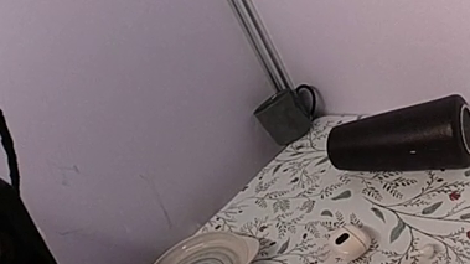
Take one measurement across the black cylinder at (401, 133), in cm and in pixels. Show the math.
Actual size ~ 8.4 cm
Edge pixels: (400, 109), (403, 170)
Apparent size = sqrt((403 - 400)**2 + (170 - 109)**2) = 61 px
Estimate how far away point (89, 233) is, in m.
0.68
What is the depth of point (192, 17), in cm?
78.0
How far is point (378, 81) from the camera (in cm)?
71.9
